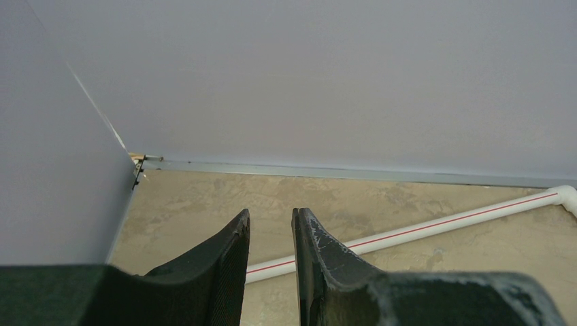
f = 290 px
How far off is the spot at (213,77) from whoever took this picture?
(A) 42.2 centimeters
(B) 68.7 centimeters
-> A
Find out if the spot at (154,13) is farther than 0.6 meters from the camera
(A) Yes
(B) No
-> B
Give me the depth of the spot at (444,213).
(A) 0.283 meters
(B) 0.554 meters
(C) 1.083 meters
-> B
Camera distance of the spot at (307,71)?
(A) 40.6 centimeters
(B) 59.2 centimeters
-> A
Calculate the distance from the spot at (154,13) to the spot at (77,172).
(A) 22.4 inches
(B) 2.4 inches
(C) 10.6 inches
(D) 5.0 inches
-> C
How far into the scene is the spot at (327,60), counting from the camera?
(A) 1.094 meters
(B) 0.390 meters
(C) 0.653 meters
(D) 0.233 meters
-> B
